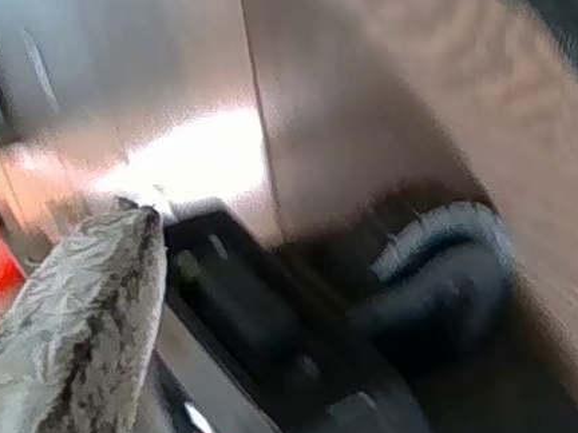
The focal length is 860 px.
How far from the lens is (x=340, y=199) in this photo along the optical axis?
0.856 meters

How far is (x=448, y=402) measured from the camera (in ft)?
2.061

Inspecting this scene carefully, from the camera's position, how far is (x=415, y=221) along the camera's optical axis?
749 mm

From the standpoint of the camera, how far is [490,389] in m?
0.638

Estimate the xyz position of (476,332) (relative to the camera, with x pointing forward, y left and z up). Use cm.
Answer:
(66.8, -14.8, -9.2)

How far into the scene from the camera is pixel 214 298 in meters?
0.643

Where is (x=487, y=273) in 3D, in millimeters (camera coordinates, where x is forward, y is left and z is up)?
(654, -153, -44)

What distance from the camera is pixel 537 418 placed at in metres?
0.625

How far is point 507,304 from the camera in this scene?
2.219 ft

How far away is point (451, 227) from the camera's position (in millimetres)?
665

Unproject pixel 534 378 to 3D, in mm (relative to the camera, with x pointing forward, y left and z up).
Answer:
(643, -189, -125)

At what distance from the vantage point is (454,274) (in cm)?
65.3
